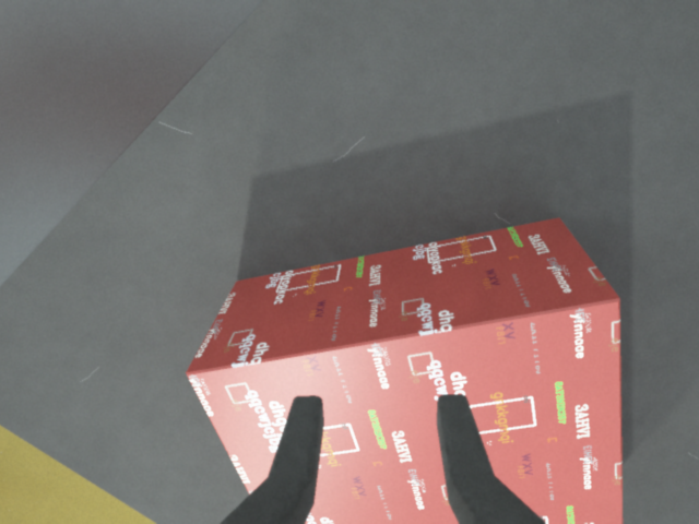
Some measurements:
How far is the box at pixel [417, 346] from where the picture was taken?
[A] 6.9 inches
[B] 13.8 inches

A

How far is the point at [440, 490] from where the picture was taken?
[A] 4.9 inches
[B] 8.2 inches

B

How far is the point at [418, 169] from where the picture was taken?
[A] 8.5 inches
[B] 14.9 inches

A

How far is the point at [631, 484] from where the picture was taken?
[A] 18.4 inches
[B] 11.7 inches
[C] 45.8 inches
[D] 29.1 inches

B

